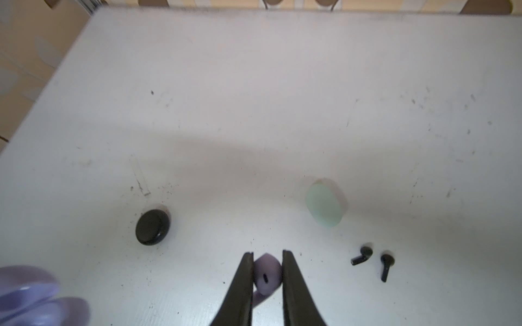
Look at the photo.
> If you had to point to where the glossy black round case at 152,227 isn't, would you point left or right of centre?
Right
> Would a person facing the camera need to reach to their left to get the glossy black round case at 152,227?
No
